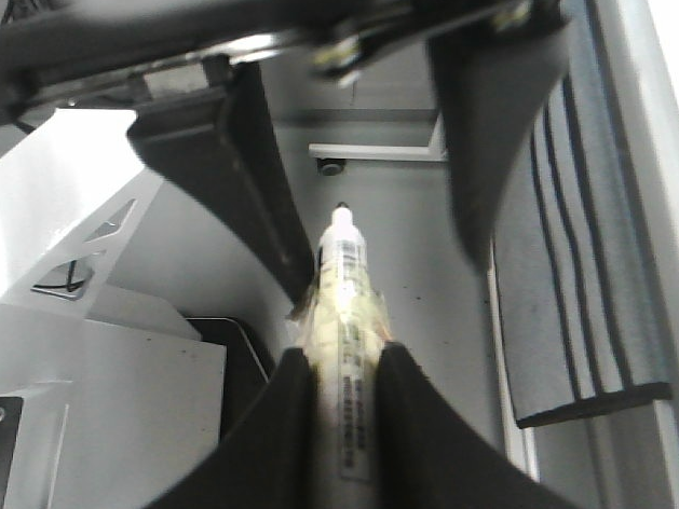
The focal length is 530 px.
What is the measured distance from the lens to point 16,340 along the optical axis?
45.8 centimetres

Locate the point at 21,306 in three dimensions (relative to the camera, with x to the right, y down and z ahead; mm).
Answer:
(-276, 45, 467)

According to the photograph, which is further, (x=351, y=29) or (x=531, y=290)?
(x=531, y=290)

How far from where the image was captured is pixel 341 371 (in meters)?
0.106

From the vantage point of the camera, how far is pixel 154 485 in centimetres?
65.2

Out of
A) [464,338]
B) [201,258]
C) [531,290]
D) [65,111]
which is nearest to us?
[65,111]

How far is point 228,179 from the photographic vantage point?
11.6 centimetres

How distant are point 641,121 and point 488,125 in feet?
0.900

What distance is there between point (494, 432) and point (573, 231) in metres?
0.658

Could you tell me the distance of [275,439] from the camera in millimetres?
79

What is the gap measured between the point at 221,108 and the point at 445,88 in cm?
4.9

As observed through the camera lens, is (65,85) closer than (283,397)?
No

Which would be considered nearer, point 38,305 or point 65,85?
point 65,85

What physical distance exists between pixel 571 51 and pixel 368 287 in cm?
44.3

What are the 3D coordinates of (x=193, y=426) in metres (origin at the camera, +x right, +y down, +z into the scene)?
(-0.202, 0.239, 0.747)

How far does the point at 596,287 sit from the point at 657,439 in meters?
0.119

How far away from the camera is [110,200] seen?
0.426m

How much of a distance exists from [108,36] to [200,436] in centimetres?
74.4

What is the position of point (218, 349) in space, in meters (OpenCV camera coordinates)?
(-0.189, 0.149, 0.836)

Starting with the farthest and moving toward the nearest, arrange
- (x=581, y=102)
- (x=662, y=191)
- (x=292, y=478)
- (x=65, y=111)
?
(x=581, y=102) > (x=65, y=111) > (x=662, y=191) > (x=292, y=478)

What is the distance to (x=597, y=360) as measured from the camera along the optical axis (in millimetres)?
426

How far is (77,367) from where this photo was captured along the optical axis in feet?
1.708

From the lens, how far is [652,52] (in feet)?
1.086
